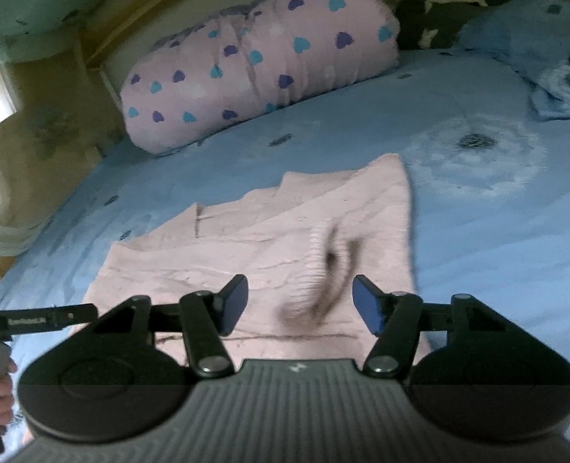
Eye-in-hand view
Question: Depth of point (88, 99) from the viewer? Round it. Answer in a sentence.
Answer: Looking through the camera, point (88, 99) is about 1.15 m away.

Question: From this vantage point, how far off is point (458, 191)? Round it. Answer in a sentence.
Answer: In this image, the depth of point (458, 191) is roughly 0.23 m.

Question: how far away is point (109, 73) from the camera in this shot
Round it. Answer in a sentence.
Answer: Point (109, 73) sits 1.24 m from the camera.

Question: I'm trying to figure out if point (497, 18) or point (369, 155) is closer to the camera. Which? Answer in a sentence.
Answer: Of the two, point (497, 18) and point (369, 155), the one nearest the camera is point (369, 155).

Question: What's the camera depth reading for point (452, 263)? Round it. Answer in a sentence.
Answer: From where the picture was taken, point (452, 263) is about 0.18 m away.

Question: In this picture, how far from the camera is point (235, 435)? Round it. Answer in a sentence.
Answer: Point (235, 435) has a depth from the camera of 0.04 m.

